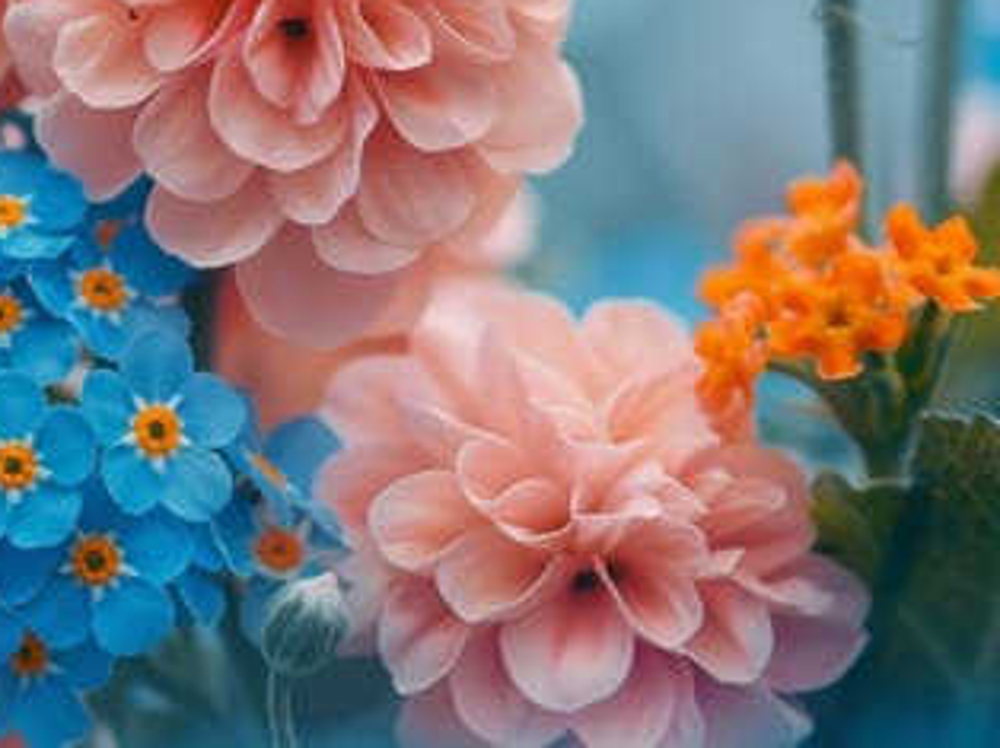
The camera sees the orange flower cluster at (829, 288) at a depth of 25.7 cm.
